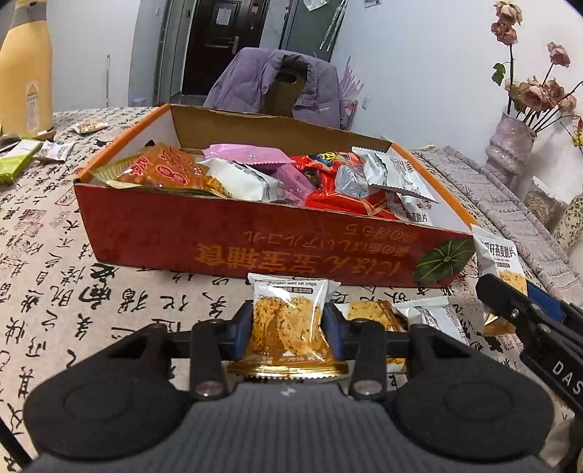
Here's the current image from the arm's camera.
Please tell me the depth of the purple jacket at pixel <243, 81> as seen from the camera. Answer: It's 966 millimeters away.
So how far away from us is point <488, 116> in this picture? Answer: It's about 722 millimeters away.
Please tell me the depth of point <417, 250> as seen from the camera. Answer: That's 195 millimeters.
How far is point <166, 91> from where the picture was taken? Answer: Estimated at 3198 millimeters.
